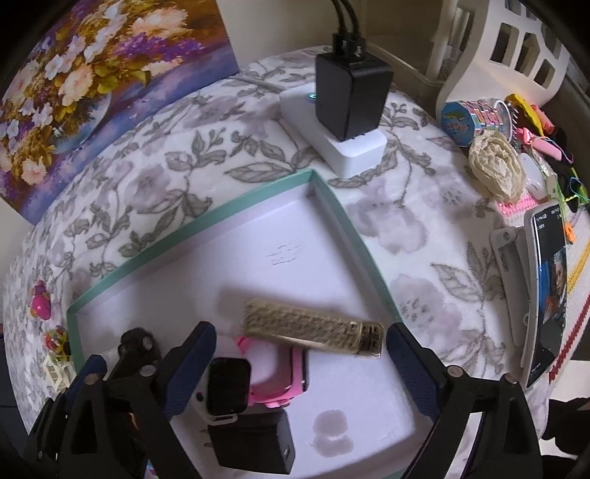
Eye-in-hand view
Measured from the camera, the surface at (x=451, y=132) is 184 mm away.
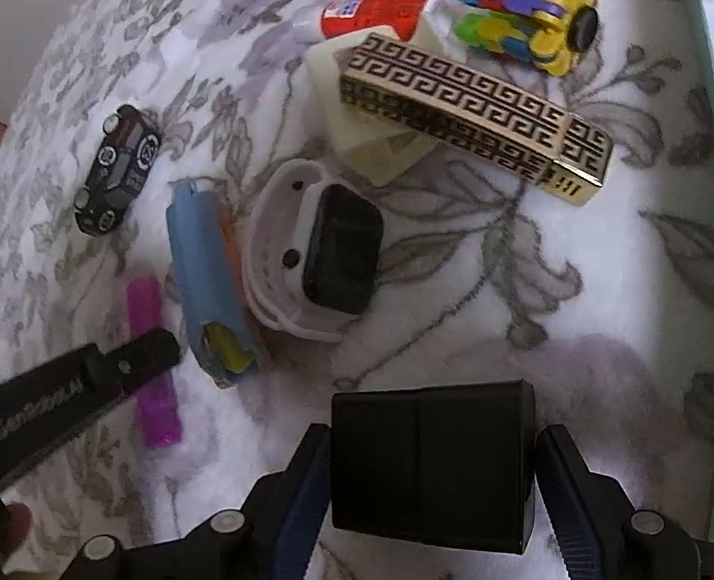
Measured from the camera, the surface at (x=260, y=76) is 207 mm away.
